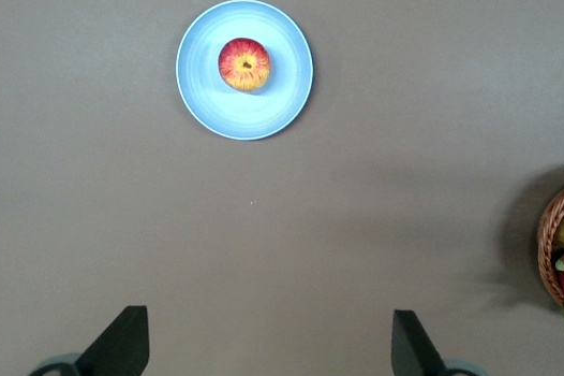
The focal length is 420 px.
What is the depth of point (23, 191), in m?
0.66
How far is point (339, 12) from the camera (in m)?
0.61
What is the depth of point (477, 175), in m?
0.66
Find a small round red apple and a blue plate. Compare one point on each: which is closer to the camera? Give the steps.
Small round red apple: at (245, 59), depth ≈ 55.6 cm
Blue plate: at (237, 115), depth ≈ 62.8 cm
Compare the depths: 55.6 < 62.8
Closer to the camera: small round red apple
